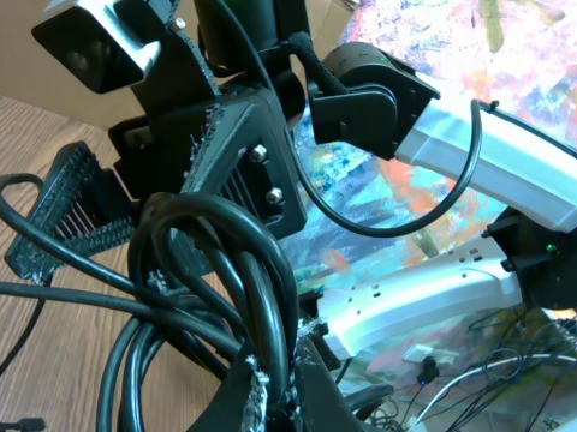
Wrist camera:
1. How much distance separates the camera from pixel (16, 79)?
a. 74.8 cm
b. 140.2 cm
a.
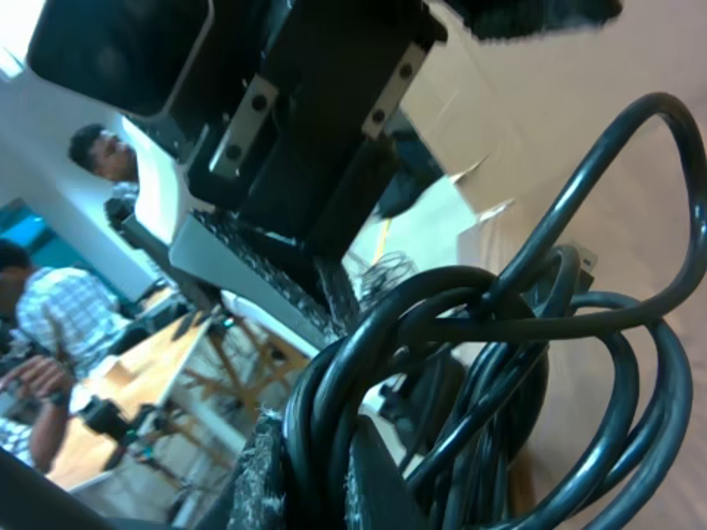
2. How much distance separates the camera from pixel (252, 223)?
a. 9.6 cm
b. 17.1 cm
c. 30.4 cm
b.
